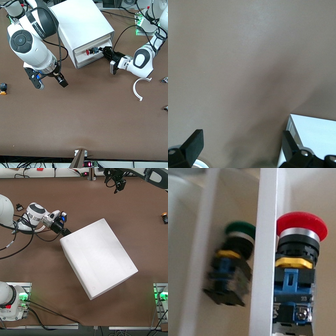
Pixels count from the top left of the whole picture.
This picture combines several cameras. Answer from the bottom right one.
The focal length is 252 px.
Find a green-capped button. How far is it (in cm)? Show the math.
Location: (230, 264)
Edge pixels: (224, 304), (237, 221)
Apparent size = sqrt((237 - 224)**2 + (304 - 221)**2) = 84 px
Actual size ~ 7.9 cm
Depth = focal length * actual size / apparent size = 252 * 7.9 / 84 = 23.7 cm
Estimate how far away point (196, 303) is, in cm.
19.6
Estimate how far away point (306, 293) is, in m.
0.161
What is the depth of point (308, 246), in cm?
17.6
